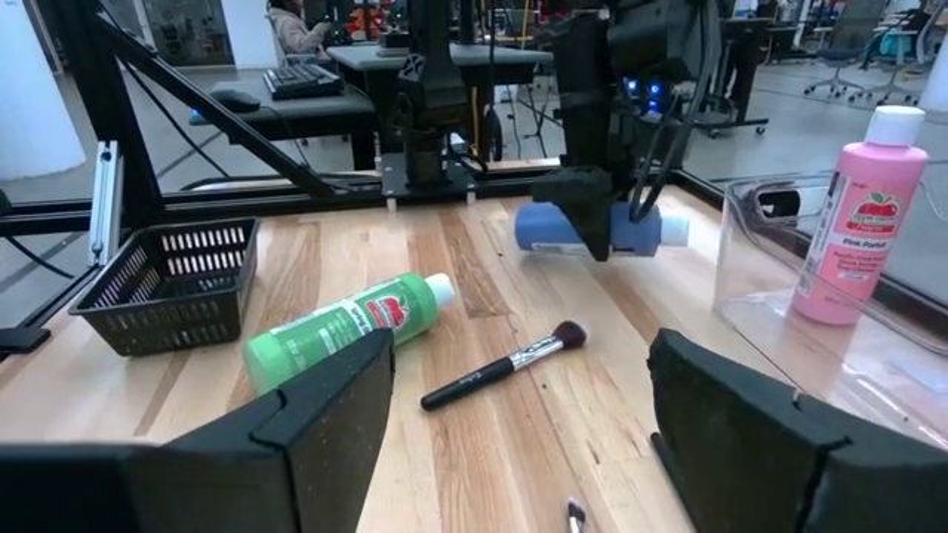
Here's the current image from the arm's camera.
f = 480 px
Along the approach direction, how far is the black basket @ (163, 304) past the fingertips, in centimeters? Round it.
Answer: Approx. 22 centimeters.
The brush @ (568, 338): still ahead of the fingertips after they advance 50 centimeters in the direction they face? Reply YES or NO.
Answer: NO.
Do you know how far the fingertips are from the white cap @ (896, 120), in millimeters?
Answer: Approx. 367 millimeters.
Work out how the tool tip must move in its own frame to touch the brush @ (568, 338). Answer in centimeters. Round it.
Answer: 6 centimeters to the right, 12 centimeters down, 23 centimeters forward.
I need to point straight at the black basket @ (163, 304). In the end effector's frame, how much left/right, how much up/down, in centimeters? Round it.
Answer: 24 centimeters to the left, 9 centimeters down.
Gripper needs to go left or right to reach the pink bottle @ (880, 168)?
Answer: Right.
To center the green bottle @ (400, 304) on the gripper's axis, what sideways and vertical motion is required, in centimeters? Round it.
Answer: 7 centimeters to the left, 9 centimeters down.
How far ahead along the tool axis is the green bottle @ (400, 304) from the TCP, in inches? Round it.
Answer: Approx. 9 inches.
